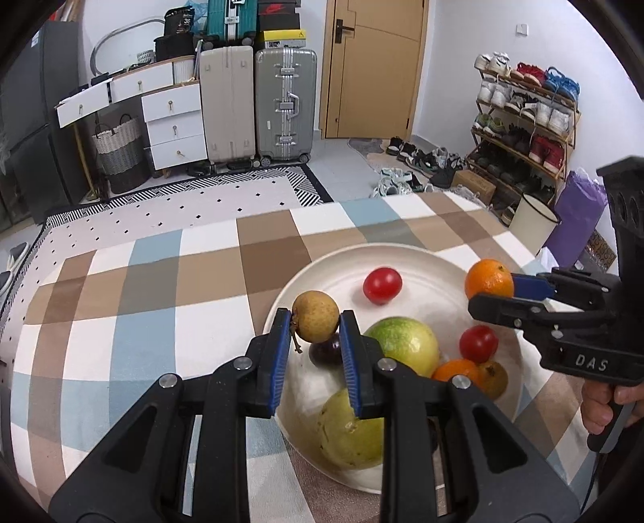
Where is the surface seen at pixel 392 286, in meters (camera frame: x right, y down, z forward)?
(0.059, 0.026, 0.181)

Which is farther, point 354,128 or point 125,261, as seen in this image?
point 354,128

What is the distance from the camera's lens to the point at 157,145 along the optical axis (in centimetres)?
112.3

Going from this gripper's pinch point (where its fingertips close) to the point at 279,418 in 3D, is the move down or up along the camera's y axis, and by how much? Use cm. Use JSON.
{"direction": "down", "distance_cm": 5.2}

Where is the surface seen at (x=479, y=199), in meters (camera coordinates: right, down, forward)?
(0.920, -0.291, 1.133)

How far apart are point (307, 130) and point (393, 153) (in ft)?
2.420

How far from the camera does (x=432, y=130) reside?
188.4 centimetres

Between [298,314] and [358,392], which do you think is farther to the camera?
[298,314]

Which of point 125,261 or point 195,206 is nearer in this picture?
point 125,261

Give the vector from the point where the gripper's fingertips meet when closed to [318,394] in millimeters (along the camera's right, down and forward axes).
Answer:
(3, 57, 8)

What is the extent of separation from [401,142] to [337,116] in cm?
57.3

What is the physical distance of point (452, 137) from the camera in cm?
168.5

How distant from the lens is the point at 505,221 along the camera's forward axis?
1101 mm

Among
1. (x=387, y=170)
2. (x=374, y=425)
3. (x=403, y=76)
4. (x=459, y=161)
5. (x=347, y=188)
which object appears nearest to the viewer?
(x=374, y=425)

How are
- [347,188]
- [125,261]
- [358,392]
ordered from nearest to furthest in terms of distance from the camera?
[358,392]
[125,261]
[347,188]

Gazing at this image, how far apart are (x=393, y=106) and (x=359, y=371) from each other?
2370mm

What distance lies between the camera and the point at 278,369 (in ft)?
0.252

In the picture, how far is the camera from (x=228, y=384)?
0.208 ft

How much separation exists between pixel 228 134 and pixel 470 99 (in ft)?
5.789

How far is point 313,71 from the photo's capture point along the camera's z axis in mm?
1109

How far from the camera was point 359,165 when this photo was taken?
153.5cm

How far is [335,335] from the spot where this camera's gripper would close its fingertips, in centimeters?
2.3

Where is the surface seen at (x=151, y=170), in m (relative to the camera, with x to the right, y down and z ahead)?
(-1.065, -0.528, 1.298)

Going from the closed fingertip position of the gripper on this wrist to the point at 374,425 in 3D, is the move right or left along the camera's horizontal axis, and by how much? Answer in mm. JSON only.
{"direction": "right", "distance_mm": 27}

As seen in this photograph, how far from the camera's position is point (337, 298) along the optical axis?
193 mm

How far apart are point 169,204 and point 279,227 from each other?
111.7 centimetres

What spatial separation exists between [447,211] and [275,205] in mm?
892
